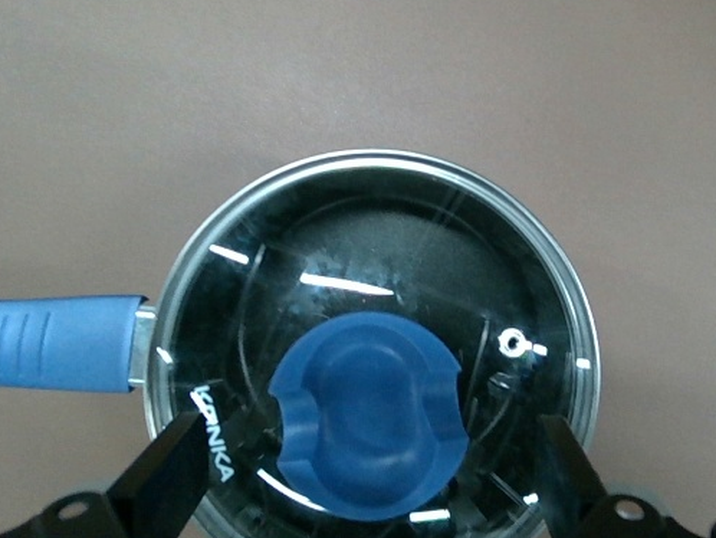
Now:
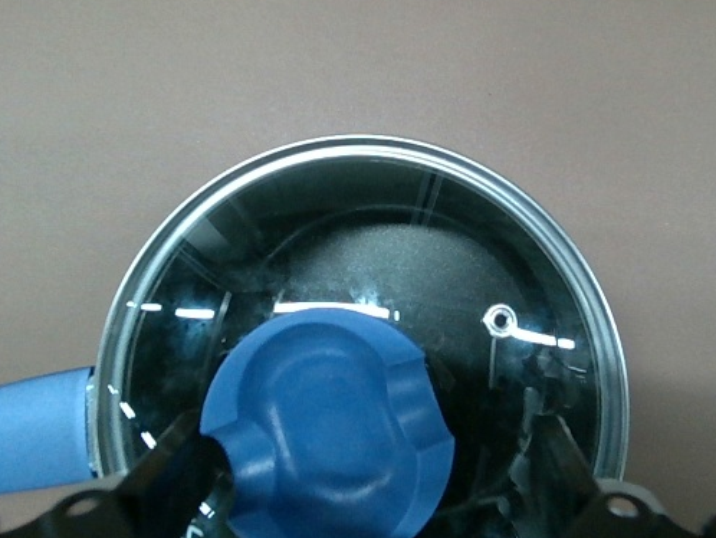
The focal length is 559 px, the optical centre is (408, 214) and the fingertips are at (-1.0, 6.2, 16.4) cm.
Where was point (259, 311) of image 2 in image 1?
[292, 275]
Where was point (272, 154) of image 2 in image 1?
[336, 156]
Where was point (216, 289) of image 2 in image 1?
[253, 241]
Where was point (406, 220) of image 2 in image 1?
[428, 216]
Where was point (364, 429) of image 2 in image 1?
[395, 414]
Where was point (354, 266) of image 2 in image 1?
[381, 253]
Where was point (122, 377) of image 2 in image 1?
[171, 313]
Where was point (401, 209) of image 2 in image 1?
[427, 206]
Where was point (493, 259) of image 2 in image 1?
[495, 267]
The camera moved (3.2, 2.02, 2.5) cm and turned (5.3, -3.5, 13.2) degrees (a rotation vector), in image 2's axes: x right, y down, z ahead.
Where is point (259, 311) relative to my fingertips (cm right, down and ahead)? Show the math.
Match in image 1: (292, 275)
Lens distortion: small
With the camera's turn undone = (292, 275) rotated by (-5.3, 3.5, -13.2) degrees = (348, 348)
Parallax in x = 348 - 259 = 89 px
Pixels from centre = 348 - 408 = -60 px
Depth = (focal length * move right - pixels from centre * move ahead) / parallax = (559 * 3.2 - (-60) * 2.5) / 89 = (1788.8 - (-150)) / 89 = 1938.8 / 89 = 21.8 cm
Right of the camera = (x - centre x) * depth / focal length = (259 - 408) * 21.8 / 559 = -5.8 cm
Down from the camera = (y - centre y) * depth / focal length = (311 - 214) * 21.8 / 559 = 3.8 cm
Offset = (right, down, depth) - fingertips = (-5.8, 3.8, 21.8) - (-1.0, 6.2, 16.4) = (-4.8, -2.4, 5.4) cm
Would closing now pinch that exact spot? no
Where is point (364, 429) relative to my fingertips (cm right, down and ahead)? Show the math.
Match in image 1: (395, 414)
Lens distortion: small
With the camera's turn undone = (395, 414) rotated by (-5.3, 3.5, -13.2) degrees = (483, 468)
Parallax in x = 483 - 364 = 119 px
Pixels from centre = 483 - 408 = 75 px
Depth = (focal length * move right - pixels from centre * move ahead) / parallax = (559 * 3.2 - 75 * 2.5) / 119 = (1788.8 - 187.5) / 119 = 1601.3 / 119 = 13.5 cm
Right of the camera = (x - centre x) * depth / focal length = (364 - 408) * 13.5 / 559 = -1.1 cm
Down from the camera = (y - centre y) * depth / focal length = (429 - 214) * 13.5 / 559 = 5.2 cm
Offset = (right, down, depth) - fingertips = (-1.1, 5.2, 13.5) - (-1.0, 6.2, 16.4) = (-0.1, -1.0, -2.9) cm
Would closing now pinch that exact spot? maybe
